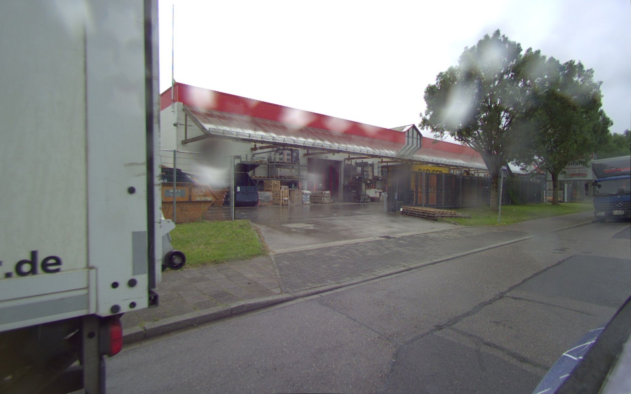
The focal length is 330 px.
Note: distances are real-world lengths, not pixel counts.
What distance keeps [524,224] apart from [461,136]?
7453 millimetres

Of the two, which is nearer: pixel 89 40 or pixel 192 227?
pixel 89 40

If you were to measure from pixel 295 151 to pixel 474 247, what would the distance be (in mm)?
22230

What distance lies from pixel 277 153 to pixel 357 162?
11927mm

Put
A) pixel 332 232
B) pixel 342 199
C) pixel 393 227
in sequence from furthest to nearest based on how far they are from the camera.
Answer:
1. pixel 342 199
2. pixel 393 227
3. pixel 332 232

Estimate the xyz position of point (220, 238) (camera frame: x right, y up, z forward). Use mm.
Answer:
(-2317, -1113, 8334)

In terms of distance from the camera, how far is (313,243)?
864 centimetres

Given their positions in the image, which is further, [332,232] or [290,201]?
[290,201]

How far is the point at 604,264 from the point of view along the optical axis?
21.7ft

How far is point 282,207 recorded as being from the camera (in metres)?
25.9

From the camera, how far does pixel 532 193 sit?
34.2m

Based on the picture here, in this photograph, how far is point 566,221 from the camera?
17.1 m

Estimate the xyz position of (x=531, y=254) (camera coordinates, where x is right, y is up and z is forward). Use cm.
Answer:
(538, -144, 797)

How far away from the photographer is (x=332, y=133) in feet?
111

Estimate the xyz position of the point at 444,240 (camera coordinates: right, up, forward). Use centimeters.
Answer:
(414, -141, 1015)

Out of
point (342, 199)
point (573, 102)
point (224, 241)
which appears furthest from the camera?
point (342, 199)

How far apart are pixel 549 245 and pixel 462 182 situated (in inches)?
606

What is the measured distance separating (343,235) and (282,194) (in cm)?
1619

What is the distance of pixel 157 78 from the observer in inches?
51.7

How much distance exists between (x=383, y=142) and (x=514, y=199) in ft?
53.5

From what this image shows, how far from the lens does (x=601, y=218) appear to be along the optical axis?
1938 cm

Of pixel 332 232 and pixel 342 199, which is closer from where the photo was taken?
pixel 332 232

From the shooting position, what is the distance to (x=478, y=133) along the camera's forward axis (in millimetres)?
20682
